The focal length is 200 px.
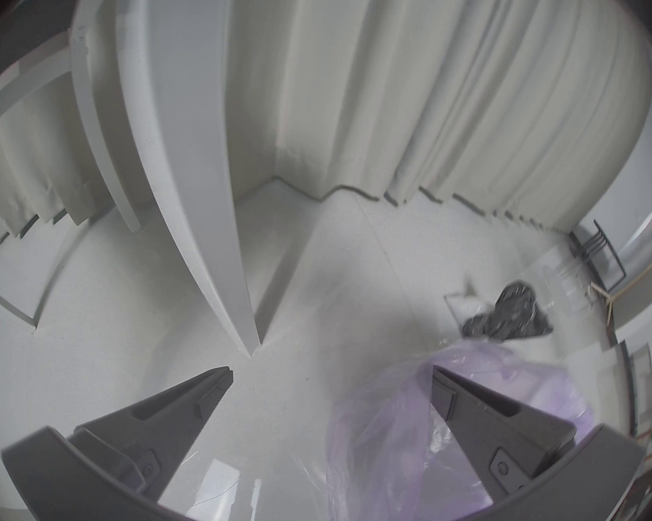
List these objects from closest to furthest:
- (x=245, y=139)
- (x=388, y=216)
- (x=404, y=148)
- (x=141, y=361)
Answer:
1. (x=141, y=361)
2. (x=245, y=139)
3. (x=404, y=148)
4. (x=388, y=216)

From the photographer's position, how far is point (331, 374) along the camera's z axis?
0.271 metres

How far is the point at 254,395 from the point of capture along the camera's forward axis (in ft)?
0.743

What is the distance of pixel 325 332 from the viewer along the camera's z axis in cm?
30.5

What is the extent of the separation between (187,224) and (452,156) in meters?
0.696

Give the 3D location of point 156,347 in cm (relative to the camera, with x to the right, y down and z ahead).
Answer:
(-25.6, 13.0, 22.6)

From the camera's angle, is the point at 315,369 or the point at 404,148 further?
the point at 404,148

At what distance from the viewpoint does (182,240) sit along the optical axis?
0.284 feet

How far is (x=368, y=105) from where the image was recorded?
1.179 feet

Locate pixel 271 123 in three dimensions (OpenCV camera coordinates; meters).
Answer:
(-0.117, -0.305, 0.384)

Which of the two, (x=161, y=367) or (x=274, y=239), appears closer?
(x=161, y=367)

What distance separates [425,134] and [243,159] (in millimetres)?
401

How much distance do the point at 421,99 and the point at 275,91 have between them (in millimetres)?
293

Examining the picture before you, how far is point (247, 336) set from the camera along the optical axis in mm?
202

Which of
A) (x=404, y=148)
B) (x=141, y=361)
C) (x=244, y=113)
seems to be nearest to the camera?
(x=141, y=361)

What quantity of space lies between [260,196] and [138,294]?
0.334 metres

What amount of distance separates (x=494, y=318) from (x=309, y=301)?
1.114 ft

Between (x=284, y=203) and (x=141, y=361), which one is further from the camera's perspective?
(x=284, y=203)

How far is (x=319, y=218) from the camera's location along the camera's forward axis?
45.2 centimetres

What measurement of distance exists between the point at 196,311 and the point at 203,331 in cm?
3.6

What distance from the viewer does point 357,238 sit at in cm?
44.4

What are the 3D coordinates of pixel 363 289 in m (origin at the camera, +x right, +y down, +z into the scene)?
(0.071, 0.055, 0.370)

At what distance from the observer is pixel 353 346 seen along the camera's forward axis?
0.304 m
